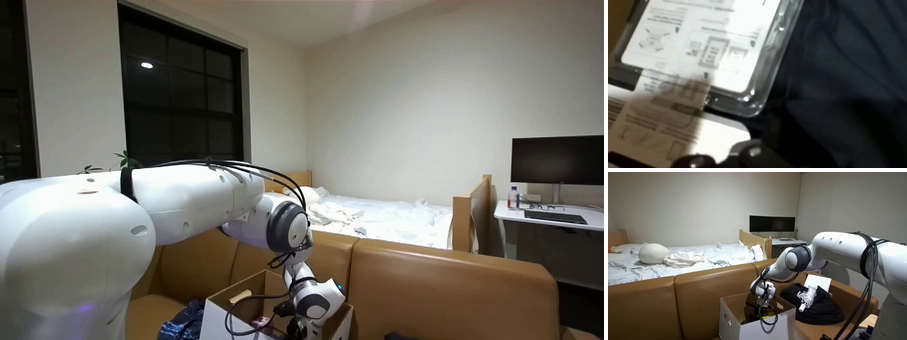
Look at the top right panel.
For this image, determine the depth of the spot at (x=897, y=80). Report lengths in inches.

6.4

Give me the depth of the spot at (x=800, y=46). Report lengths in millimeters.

184

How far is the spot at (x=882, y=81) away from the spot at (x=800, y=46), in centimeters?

5.0

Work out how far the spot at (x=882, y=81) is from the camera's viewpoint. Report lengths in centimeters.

16.5

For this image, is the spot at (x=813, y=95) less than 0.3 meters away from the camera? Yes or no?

Yes.

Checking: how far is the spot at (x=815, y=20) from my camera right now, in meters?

0.188

